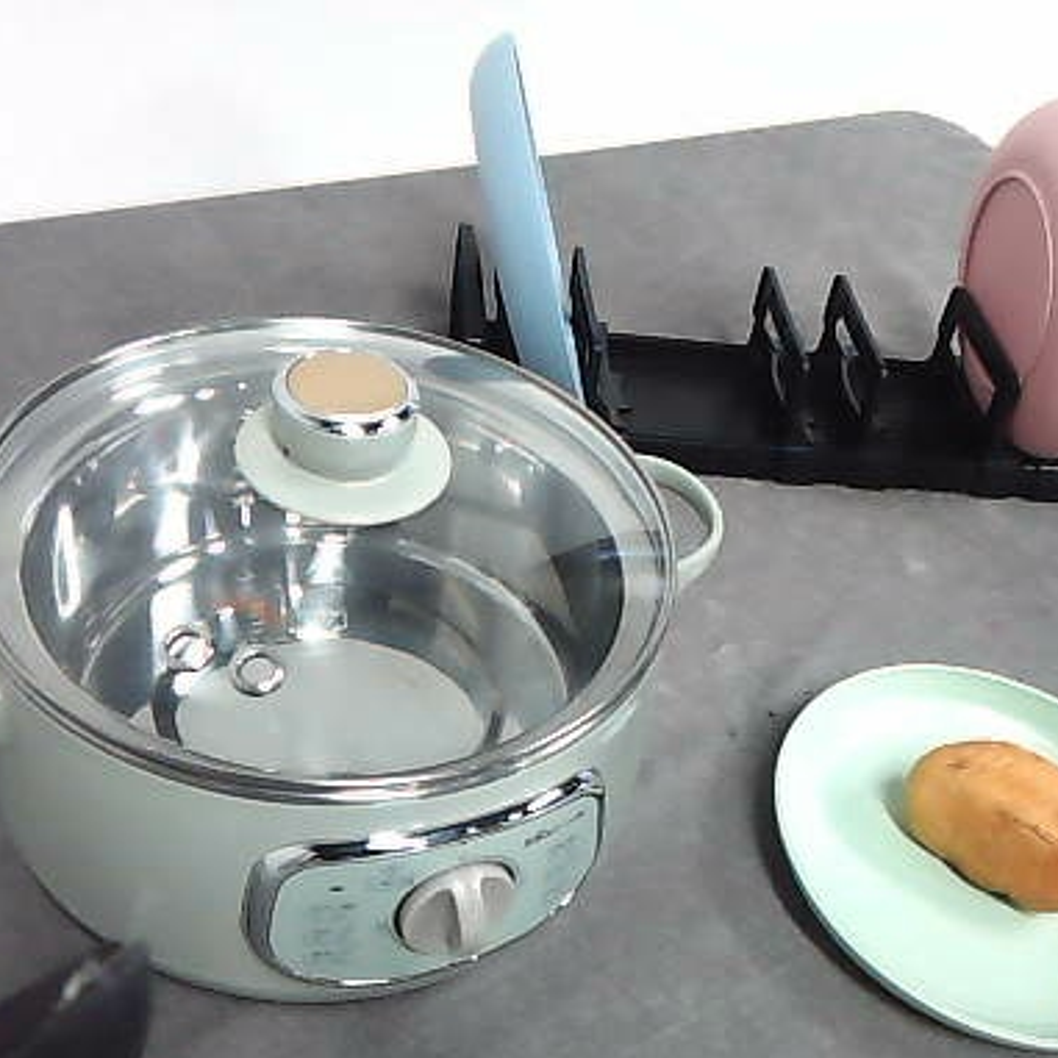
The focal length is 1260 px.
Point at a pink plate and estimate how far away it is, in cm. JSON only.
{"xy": [1051, 265], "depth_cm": 67.2}
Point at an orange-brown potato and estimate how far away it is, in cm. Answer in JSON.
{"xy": [1009, 823], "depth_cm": 53.1}
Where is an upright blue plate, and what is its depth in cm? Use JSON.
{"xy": [515, 209], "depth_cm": 59.2}
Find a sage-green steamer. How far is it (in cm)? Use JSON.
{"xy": [301, 653], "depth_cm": 53.8}
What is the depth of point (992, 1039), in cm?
51.0
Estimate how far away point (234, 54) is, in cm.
80.7
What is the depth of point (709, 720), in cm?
60.5
